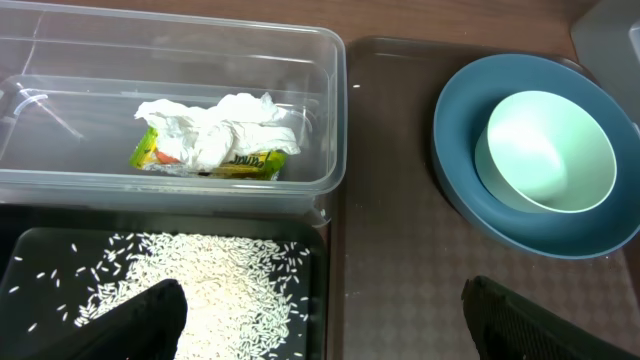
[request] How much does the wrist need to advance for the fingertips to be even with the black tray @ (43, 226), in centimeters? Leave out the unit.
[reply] 15.6
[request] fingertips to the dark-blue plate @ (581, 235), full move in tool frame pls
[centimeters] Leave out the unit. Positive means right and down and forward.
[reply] [23.0, 9.7, 16.4]
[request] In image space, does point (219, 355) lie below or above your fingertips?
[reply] below
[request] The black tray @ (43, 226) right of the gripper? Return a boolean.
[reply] false
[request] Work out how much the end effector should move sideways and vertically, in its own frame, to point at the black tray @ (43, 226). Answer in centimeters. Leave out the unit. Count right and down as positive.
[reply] [-23.6, 8.3]
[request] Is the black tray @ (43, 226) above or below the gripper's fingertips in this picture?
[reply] above
